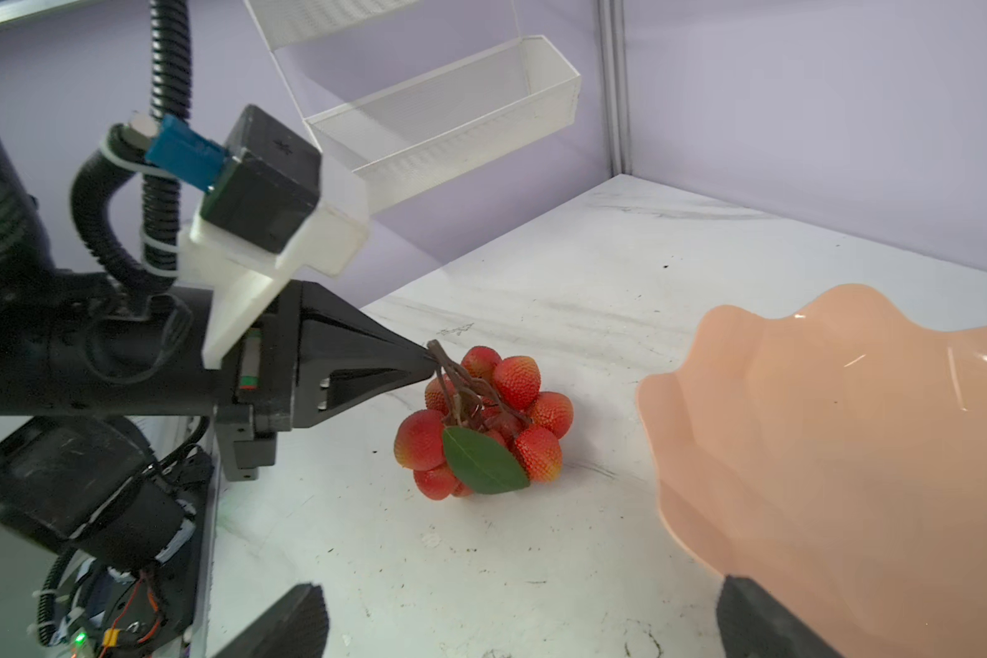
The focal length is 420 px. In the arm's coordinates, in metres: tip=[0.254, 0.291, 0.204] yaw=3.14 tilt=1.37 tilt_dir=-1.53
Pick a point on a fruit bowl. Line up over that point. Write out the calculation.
Fruit bowl: pixel (891, 465)
Spot straight below the gripper: below the picture
Error right in the picture ≈ 0.213 m
Error up in the picture ≈ 0.127 m
Picture right, in the arm's axes = (cos(yaw), sin(yaw)) = (cos(3.14), sin(3.14)) = (-1.000, 0.002)
Picture up, in the arm's axes = (-sin(yaw), cos(yaw)) = (-0.002, -1.000)
Move = error right × picture right + error up × picture up = 0.213 × (-1.000, 0.002) + 0.127 × (-0.002, -1.000) = (-0.213, -0.127) m
Target = tip + move = (0.254, 0.291) + (-0.213, -0.127) = (0.041, 0.164) m
Distance to move = √((-0.213)² + (-0.127)²) = 0.248 m
Already lined up (within 0.02 m)? 0.248 ≥ 0.02, so no
